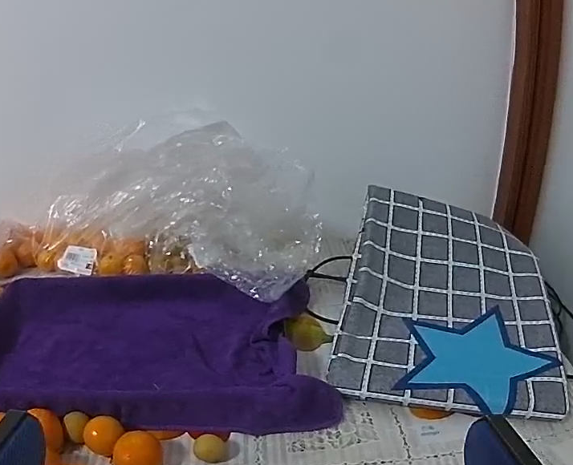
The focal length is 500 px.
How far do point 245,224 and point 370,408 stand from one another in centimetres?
27.8

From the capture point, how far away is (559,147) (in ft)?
2.083

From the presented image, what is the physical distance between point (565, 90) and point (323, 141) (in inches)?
14.42

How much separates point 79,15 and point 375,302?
538 millimetres

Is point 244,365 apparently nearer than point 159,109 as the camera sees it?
Yes

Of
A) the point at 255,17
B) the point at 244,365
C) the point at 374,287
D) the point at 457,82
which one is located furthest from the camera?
the point at 457,82

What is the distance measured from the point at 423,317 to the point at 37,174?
0.582m

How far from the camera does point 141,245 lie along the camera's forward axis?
0.654 metres

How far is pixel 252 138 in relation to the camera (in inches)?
27.50

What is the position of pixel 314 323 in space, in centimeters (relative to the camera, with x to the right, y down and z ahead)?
(3.3, 10.2, 55.2)

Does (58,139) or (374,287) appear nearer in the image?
(374,287)

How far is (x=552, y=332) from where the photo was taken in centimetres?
46.9

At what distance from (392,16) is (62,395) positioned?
24.14 inches

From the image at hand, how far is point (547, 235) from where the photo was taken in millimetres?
679

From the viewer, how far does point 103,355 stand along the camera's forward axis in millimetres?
477

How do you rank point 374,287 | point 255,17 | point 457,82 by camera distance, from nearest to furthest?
point 374,287 < point 255,17 < point 457,82

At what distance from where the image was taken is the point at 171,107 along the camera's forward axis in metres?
0.667

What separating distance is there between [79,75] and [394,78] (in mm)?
442

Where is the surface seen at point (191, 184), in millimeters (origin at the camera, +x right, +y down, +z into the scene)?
(-124, -64, 643)

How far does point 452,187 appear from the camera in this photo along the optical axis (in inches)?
29.81

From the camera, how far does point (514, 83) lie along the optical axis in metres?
0.673

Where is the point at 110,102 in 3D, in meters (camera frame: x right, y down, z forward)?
(-0.245, -0.188, 0.653)

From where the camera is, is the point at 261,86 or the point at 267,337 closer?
the point at 267,337
